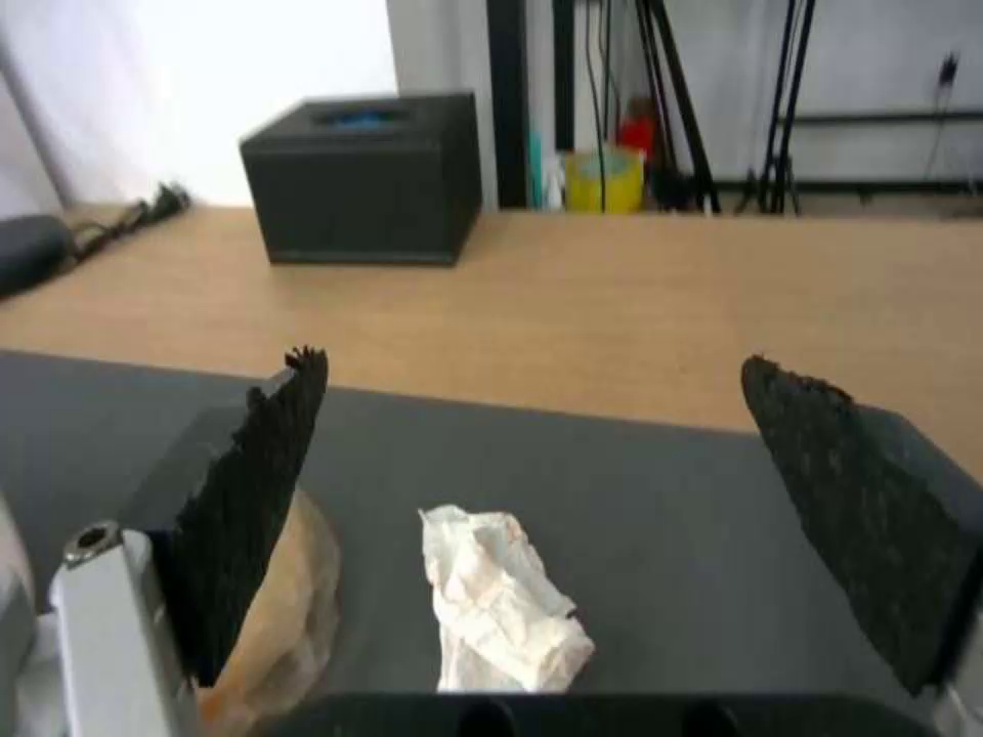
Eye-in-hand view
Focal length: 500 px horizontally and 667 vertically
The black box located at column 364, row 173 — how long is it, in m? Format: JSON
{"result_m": 0.222}
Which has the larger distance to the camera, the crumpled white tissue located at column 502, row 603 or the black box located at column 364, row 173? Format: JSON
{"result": "black box"}
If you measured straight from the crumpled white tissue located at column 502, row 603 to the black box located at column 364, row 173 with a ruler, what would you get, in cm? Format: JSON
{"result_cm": 32.8}
